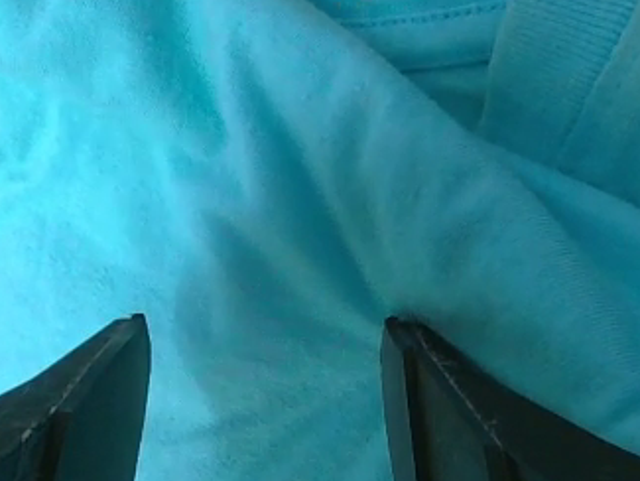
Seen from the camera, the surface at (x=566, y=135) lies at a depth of 12.6 cm.
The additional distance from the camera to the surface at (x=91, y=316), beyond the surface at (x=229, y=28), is 3.7 cm.
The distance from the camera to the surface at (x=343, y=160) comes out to 14.2 cm.
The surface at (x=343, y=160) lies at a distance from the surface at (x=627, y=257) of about 5.1 cm.
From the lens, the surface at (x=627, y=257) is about 12.0 cm away.
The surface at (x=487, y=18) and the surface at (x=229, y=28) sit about 4.9 cm from each other.
